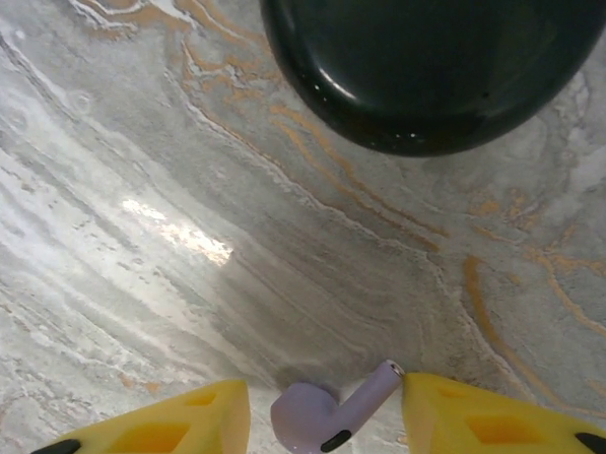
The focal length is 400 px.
### In a camera coordinate system whose z axis points into the scene, would the loose earbud near (325, 411) sit at a higher z than the glossy black disc?
a: yes
b: no
a: yes

### To carry something from the glossy black disc over to the loose earbud near (325, 411), which direction in the camera image does the arm travel, left or right?
a: right
b: left
b: left

### If the glossy black disc slides right in the image, does the sideways gap between it and the loose earbud near (325, 411) get smaller?
a: yes
b: no
b: no

### If you scatter-plot the objects' pixel coordinates on matplotlib's default y-up axes without inverting them, which of the glossy black disc or the loose earbud near (325, 411) is plotted higher?
a: the loose earbud
b: the glossy black disc
a: the loose earbud

### Were the two exactly the same model, which would appear bigger in this gripper's view, the glossy black disc or the loose earbud near (325, 411)?
a: the glossy black disc
b: the loose earbud
a: the glossy black disc

